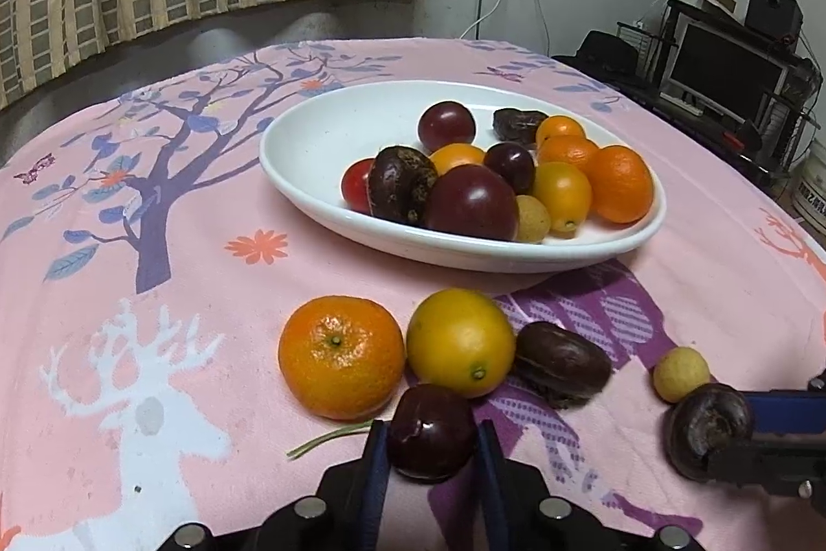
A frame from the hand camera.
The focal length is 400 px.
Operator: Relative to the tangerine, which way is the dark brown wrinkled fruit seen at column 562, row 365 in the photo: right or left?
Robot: right
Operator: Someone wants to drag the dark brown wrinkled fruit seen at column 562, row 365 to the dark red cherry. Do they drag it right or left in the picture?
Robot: left
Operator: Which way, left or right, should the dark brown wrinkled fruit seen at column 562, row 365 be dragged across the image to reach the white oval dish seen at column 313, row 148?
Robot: left
